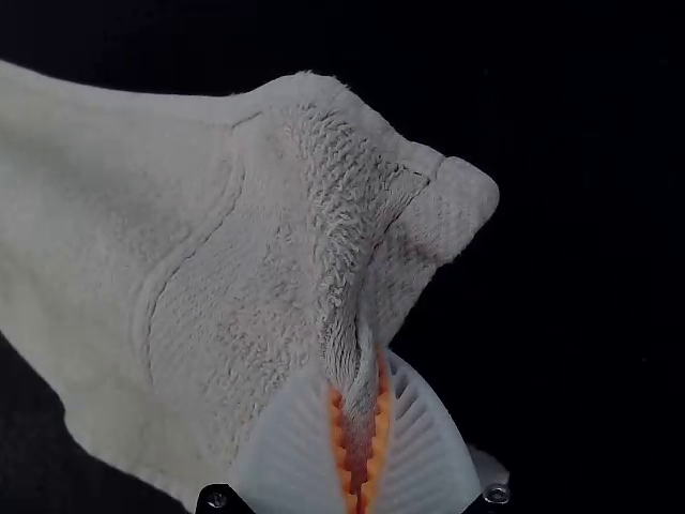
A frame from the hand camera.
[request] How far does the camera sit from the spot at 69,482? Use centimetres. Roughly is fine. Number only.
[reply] 26
